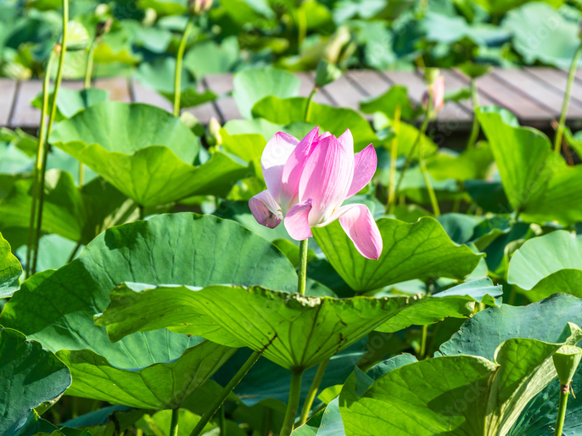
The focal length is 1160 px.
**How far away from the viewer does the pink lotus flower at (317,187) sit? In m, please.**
1.483 m.

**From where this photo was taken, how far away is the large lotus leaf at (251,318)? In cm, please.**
150.7 cm.

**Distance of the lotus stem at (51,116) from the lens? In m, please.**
1.981 m.

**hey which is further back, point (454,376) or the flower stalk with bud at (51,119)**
The flower stalk with bud at (51,119).

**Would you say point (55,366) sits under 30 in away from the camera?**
No.

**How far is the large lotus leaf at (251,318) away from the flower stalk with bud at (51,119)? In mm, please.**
670 mm.

